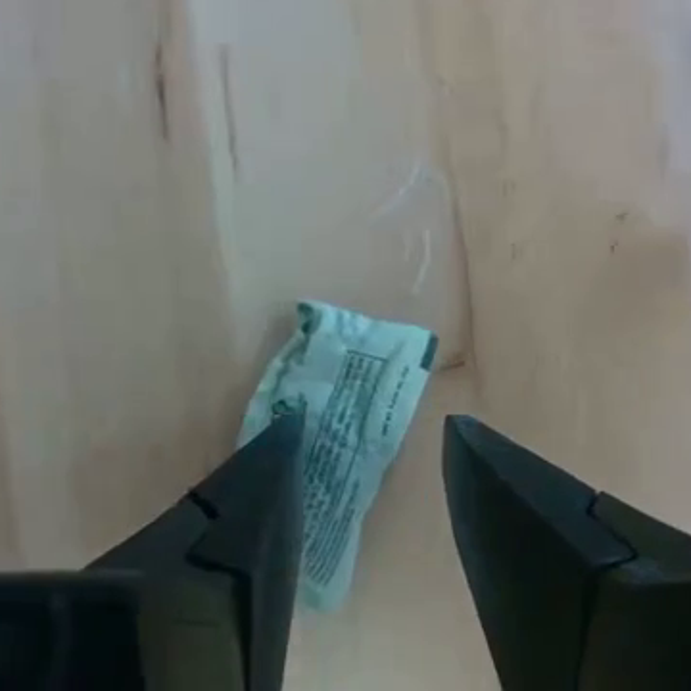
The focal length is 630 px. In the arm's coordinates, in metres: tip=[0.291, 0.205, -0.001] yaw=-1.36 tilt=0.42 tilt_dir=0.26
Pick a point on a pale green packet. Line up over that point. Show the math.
Pale green packet: pixel (346, 371)
Where the gripper would land: (387, 446)
Offset right in the picture ≈ -0.007 m
Offset up in the picture ≈ 0.014 m
Picture right, in the arm's axes = (cos(yaw), sin(yaw)) = (cos(-1.36), sin(-1.36)) = (0.209, -0.978)
Picture up, in the arm's axes = (-sin(yaw), cos(yaw)) = (0.978, 0.209)
Move = offset right × picture right + offset up × picture up = -0.007 × (0.209, -0.978) + 0.014 × (0.978, 0.209) = (0.012, 0.010) m
Goal = tip + move = (0.291, 0.205) + (0.012, 0.010) = (0.303, 0.215) m
Distance to move = √(0.012² + 0.010²) = 0.016 m
Already lined up (within 0.02 m)? 0.016 < 0.02, so yes
